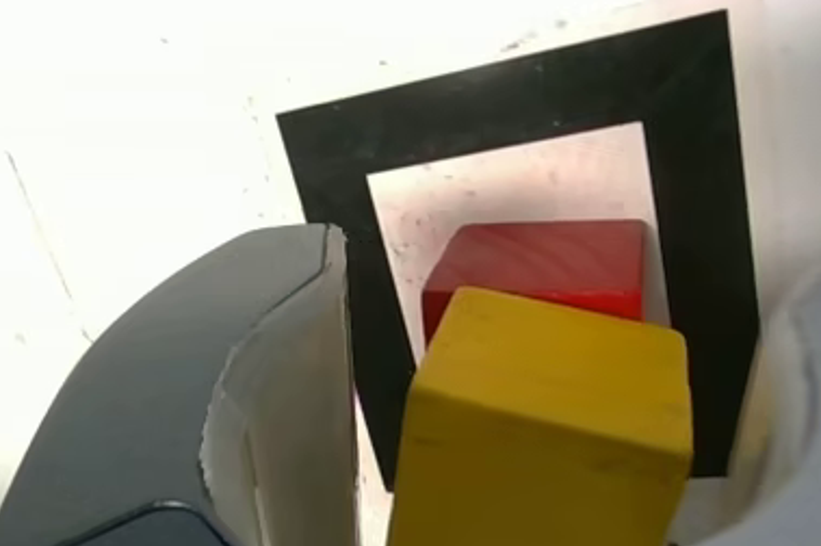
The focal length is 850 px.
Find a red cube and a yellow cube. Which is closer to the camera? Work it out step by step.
Red cube: at (566, 263), depth ≈ 16.5 cm
Yellow cube: at (546, 440), depth ≈ 12.1 cm
Depths: 12.1 < 16.5
Closer: yellow cube
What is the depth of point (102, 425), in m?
0.085
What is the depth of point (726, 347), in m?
0.188
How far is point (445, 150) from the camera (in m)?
0.190
